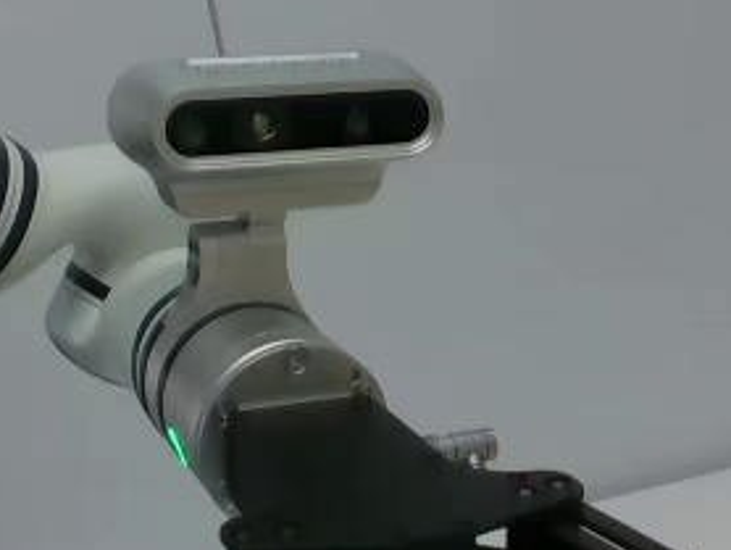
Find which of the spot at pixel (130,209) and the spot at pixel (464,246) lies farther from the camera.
the spot at pixel (464,246)

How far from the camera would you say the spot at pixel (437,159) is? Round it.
about 94 cm

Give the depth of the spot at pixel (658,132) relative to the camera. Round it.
about 97 cm

